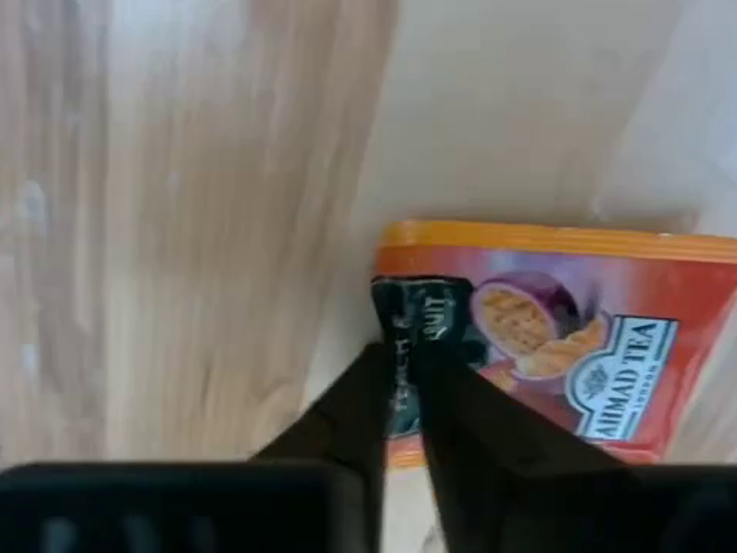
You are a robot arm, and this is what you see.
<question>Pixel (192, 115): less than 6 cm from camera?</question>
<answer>Nope.</answer>
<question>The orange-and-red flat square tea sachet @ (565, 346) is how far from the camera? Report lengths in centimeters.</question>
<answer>~9.7 cm.</answer>
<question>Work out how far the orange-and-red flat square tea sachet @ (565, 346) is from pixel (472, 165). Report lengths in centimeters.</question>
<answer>~4.0 cm.</answer>
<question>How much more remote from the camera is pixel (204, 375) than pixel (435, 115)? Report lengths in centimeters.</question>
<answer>~2.1 cm.</answer>
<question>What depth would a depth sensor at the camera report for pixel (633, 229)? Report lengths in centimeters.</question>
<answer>~9.1 cm.</answer>
